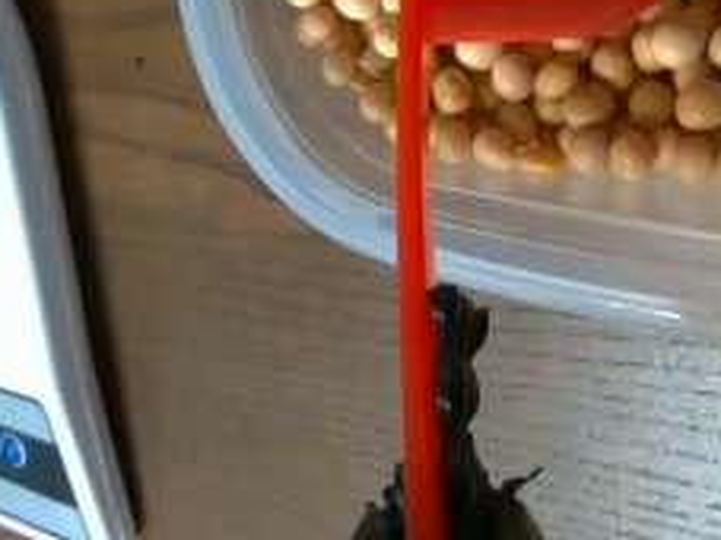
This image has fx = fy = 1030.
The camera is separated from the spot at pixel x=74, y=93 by 11.5in.
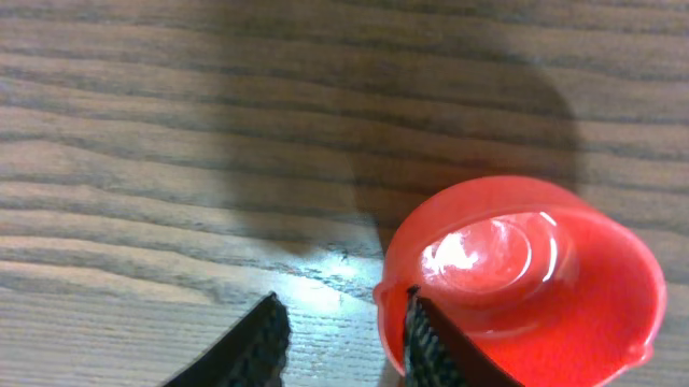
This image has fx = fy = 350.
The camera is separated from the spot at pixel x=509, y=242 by 4.1in.
